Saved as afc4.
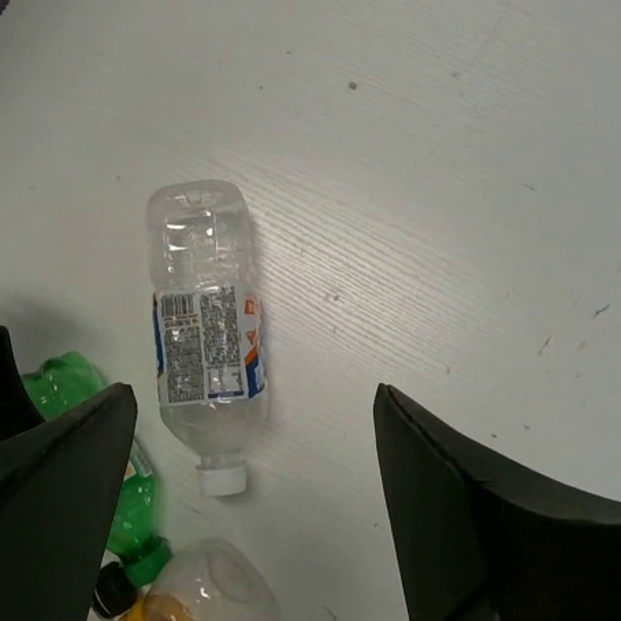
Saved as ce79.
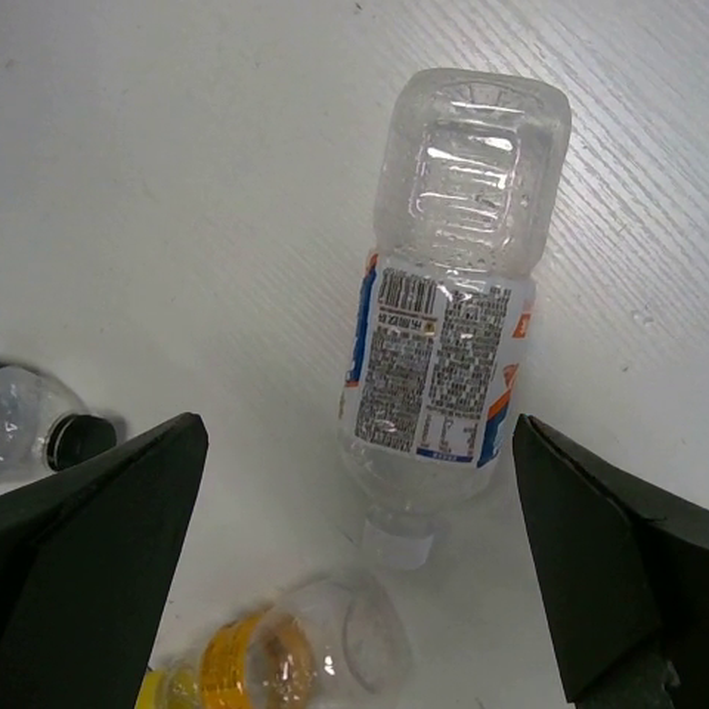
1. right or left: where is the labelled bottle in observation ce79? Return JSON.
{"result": "right"}
